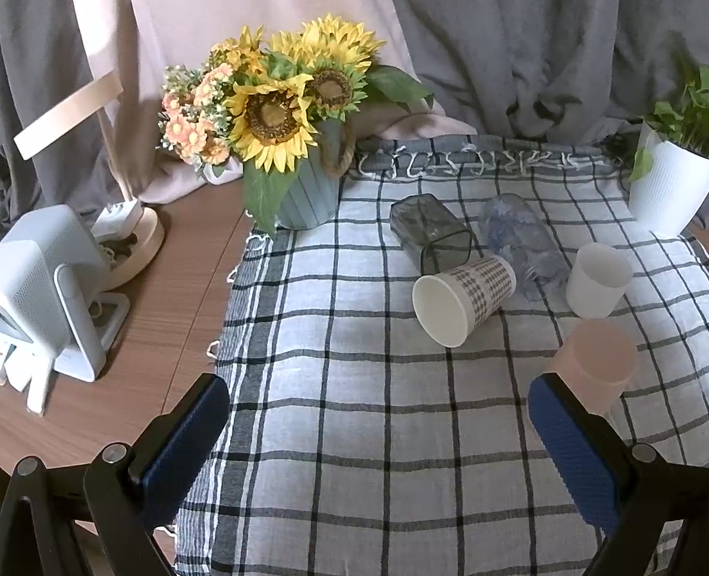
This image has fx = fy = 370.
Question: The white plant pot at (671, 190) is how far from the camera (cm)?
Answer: 34.0

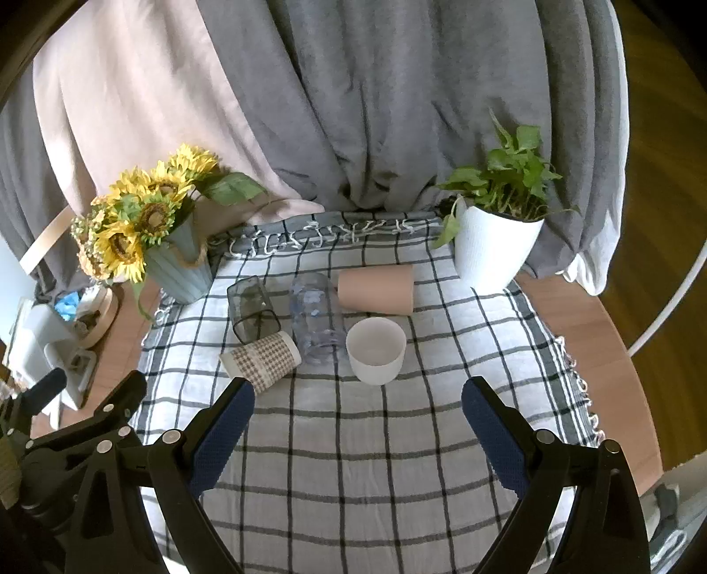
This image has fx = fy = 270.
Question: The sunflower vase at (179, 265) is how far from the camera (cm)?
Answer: 39.0

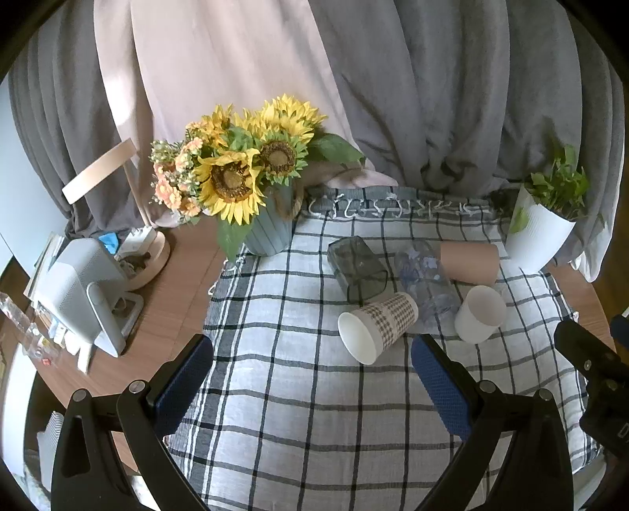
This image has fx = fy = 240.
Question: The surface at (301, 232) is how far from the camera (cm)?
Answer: 47.7

